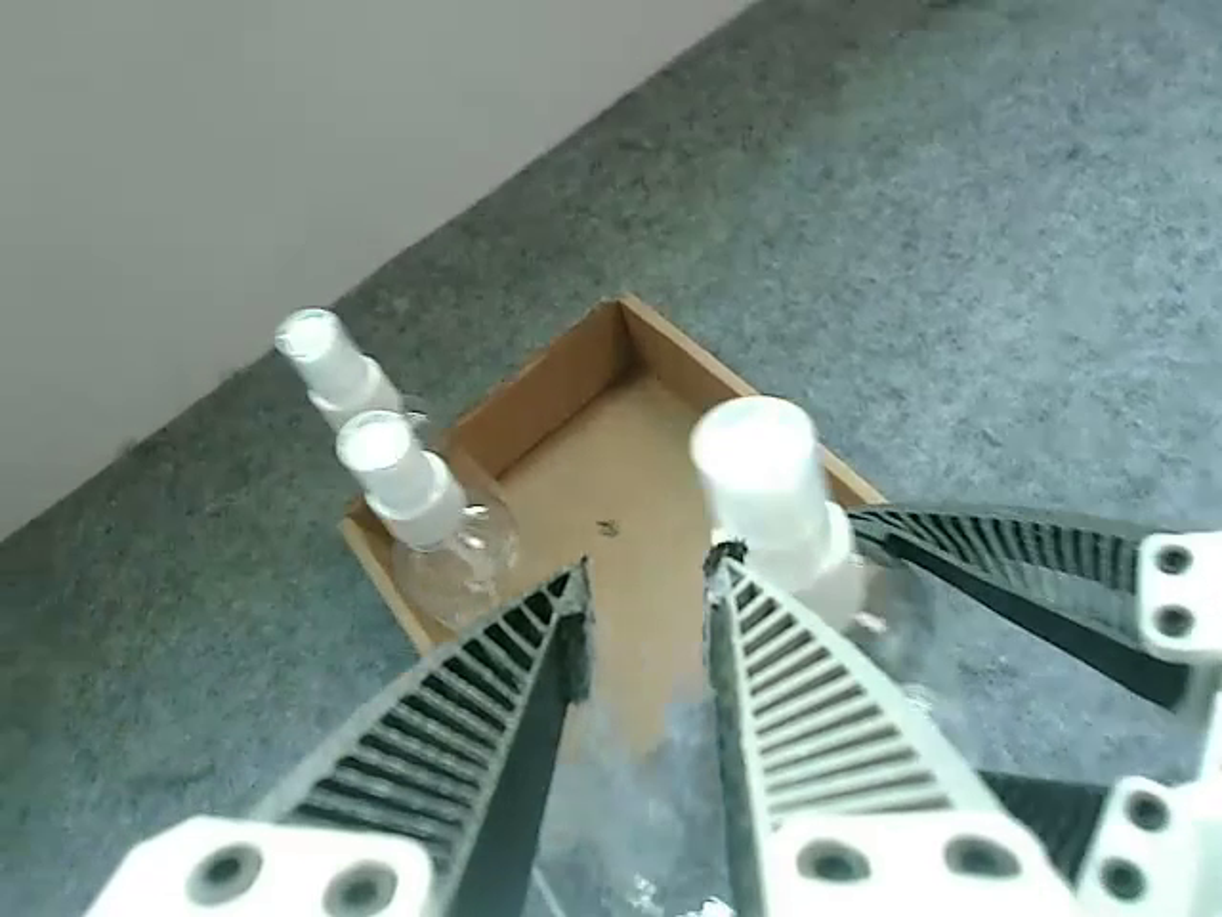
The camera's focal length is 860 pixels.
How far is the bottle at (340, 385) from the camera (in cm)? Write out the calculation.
Real size ≈ 2.2 cm
Opposite edges: (318, 408), (370, 357)
Size in the image = √((370 − 318)² + (408 − 357)²) = 73 px
Depth = focal length × real size / size in the image = 860 × 2.2 / 73 = 25.9 cm
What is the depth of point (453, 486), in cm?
23.9
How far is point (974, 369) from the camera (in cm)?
34.8
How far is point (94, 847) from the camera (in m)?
0.342
